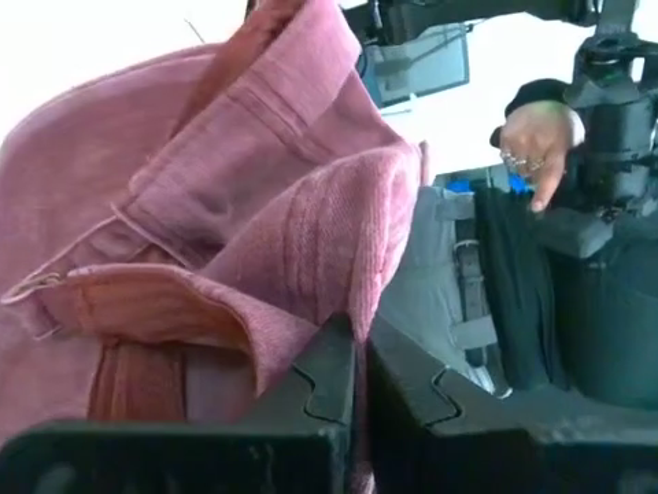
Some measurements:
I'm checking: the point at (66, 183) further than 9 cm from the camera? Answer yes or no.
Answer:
yes
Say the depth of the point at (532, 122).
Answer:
53.5 cm.
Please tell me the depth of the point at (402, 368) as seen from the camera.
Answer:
Somewhere near 7.3 cm.
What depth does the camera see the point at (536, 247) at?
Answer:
It's 64.5 cm away.
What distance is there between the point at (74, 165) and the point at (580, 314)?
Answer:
About 65.6 cm.
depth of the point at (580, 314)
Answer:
62.7 cm from the camera.
